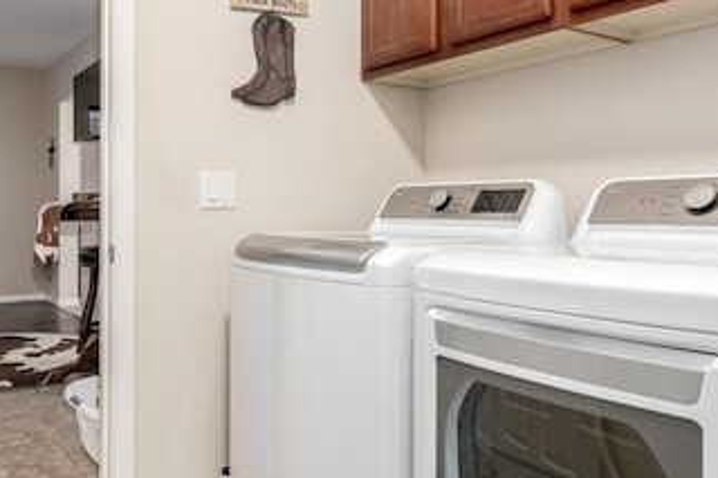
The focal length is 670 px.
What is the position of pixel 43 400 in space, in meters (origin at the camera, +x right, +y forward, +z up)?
(-1.70, 3.56, -0.86)

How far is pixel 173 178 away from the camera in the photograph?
1993 mm

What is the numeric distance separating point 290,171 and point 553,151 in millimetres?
858

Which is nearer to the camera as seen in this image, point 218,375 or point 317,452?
point 317,452

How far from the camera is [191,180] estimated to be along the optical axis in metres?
2.03

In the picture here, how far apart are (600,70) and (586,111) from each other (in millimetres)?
126

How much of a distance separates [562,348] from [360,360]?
0.47 m

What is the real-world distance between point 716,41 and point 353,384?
1.30 m

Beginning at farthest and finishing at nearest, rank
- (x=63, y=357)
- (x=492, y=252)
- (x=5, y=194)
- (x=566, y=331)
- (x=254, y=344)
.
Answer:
1. (x=5, y=194)
2. (x=63, y=357)
3. (x=254, y=344)
4. (x=492, y=252)
5. (x=566, y=331)

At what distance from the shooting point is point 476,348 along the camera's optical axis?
1.25 meters

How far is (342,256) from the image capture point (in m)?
1.47

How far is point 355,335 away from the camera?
1.44 metres

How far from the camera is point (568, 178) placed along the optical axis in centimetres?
217

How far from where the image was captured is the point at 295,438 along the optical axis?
5.29 ft

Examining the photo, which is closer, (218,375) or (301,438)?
(301,438)

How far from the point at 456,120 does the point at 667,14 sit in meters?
0.88

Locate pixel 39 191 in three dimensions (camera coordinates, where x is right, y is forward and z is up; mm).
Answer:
(-3560, 7170, 528)

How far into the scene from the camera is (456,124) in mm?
2515

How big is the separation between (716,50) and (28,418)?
324 cm

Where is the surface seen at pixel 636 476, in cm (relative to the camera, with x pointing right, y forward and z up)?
(41, 107, -35)

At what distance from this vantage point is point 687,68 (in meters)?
1.88

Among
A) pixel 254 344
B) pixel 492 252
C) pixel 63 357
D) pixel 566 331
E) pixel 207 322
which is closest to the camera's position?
pixel 566 331

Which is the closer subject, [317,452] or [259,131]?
[317,452]
